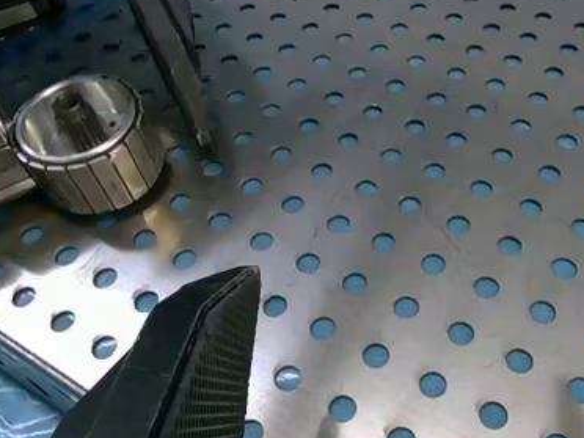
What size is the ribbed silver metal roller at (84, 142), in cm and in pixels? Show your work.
Actual size ≈ 4.0 cm
Edges: (59, 81), (113, 209)
Apparent size = sqrt((113 - 59)^2 + (209 - 81)^2) = 139 px
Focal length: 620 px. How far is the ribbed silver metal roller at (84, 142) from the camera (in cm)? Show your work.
Distance from the camera = focal length * actual size / apparent size = 620 * 4.0 / 139 = 17.8 cm
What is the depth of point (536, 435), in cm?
13.7
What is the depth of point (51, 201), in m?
0.181
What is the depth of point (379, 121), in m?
0.202
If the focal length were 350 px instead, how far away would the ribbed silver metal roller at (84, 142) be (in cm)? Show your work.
Distance from the camera = focal length * actual size / apparent size = 350 * 4.0 / 139 = 10.1 cm
